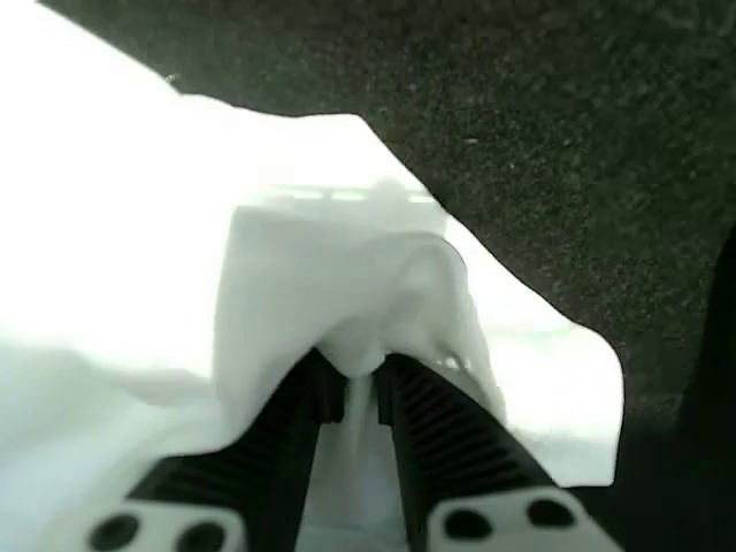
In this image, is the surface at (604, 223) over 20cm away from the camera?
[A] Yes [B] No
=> B
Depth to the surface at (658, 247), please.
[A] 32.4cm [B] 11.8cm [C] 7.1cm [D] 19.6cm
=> B
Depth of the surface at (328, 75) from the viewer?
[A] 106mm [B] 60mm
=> A
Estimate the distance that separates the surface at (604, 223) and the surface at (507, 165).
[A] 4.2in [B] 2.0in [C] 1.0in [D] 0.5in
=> C
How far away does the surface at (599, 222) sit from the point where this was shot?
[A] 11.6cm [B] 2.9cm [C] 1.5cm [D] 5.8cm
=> A
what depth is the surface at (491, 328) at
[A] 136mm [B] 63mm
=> A
